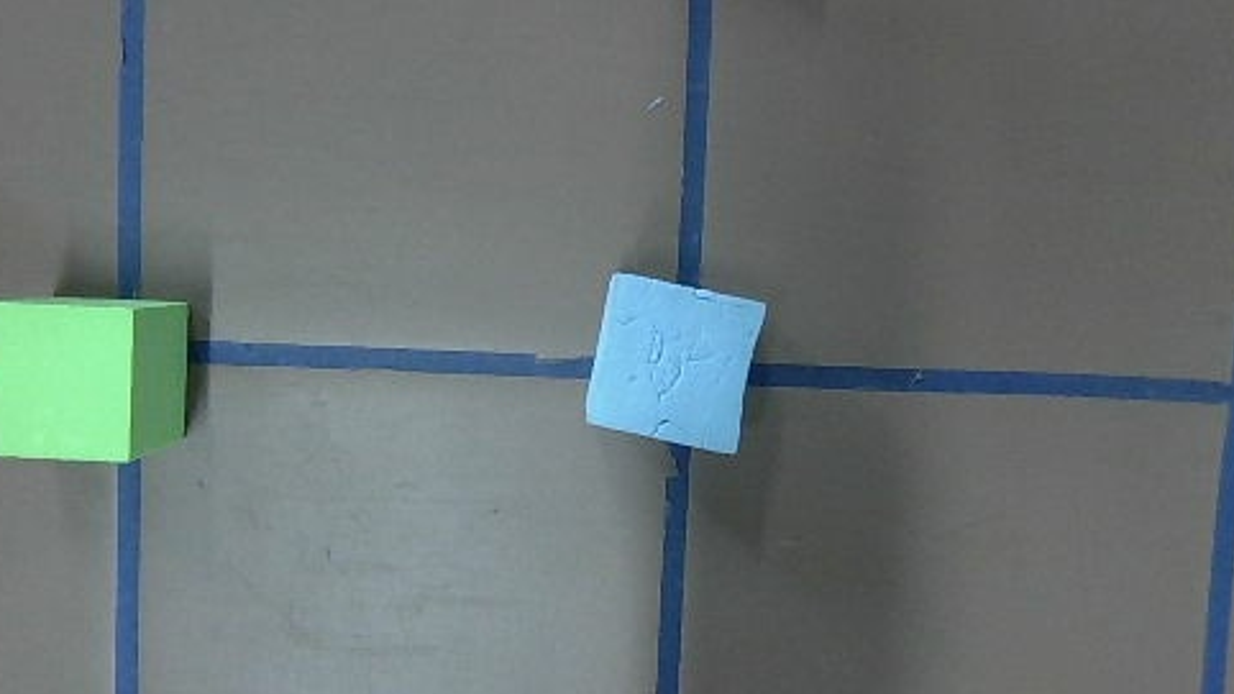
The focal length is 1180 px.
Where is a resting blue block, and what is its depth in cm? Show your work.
Position in the image: (674, 341)
Endpoints: (658, 439), (690, 286)
Size in pixels = sqrt((690 - 658)**2 + (439 - 286)**2) = 156 px
True size ~ 6.2 cm
Depth = focal length * true size / size in pixels = 1180 * 6.2 / 156 = 46.9 cm
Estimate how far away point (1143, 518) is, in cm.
51.7
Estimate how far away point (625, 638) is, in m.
0.525
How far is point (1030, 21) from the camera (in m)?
0.502
